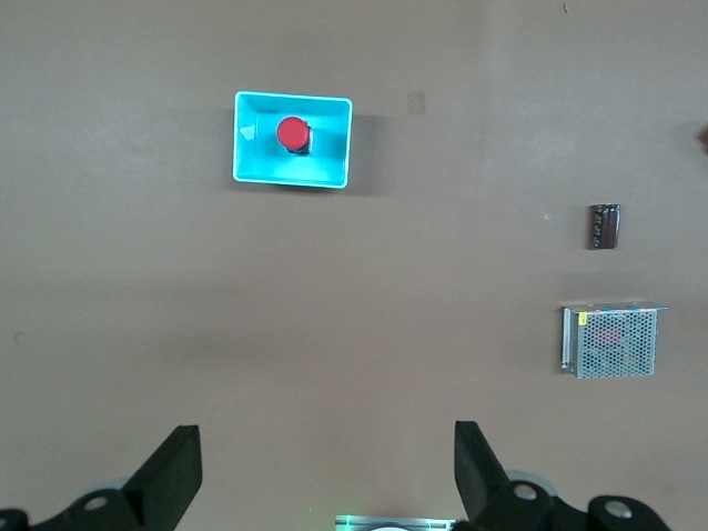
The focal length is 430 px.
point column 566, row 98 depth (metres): 0.57
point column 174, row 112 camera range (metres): 0.60
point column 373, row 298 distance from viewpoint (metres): 0.63
